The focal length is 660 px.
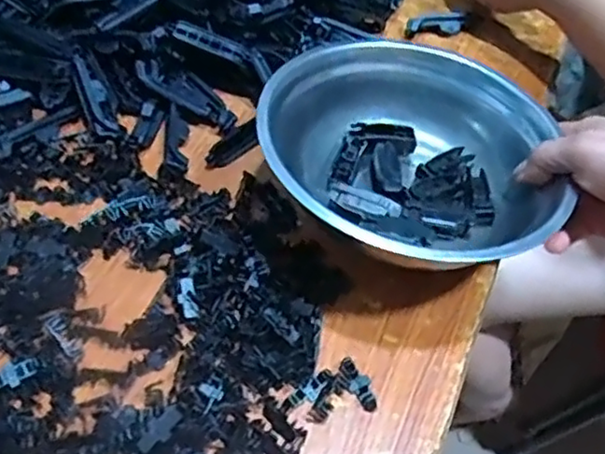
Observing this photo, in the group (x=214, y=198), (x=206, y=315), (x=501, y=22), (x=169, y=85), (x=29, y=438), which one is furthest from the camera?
(x=501, y=22)

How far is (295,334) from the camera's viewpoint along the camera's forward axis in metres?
0.400

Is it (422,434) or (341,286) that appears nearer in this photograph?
(422,434)

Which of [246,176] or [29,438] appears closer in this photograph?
[29,438]

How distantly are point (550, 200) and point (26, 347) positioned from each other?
335 millimetres

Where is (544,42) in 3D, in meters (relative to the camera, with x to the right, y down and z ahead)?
(0.225, -0.171, 0.609)

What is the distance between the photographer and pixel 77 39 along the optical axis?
20.73 inches

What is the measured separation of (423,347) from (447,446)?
633 mm

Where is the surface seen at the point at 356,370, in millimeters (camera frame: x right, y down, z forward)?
(32, 87, 397)

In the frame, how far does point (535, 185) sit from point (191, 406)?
0.261 m

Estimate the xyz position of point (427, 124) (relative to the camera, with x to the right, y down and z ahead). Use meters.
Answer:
(0.094, -0.077, 0.494)

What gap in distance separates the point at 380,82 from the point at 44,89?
25.6 centimetres

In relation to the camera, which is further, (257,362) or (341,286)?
(341,286)

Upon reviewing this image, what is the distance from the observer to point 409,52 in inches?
19.28

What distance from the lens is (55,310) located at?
417mm

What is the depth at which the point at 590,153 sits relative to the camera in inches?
15.32

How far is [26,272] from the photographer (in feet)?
1.415

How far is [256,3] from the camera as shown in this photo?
0.531 meters

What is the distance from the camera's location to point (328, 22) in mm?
551

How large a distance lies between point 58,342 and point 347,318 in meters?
0.178

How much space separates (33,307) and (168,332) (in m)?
0.087

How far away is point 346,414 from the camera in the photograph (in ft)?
1.260

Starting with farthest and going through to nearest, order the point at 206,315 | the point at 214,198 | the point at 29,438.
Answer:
the point at 214,198
the point at 206,315
the point at 29,438
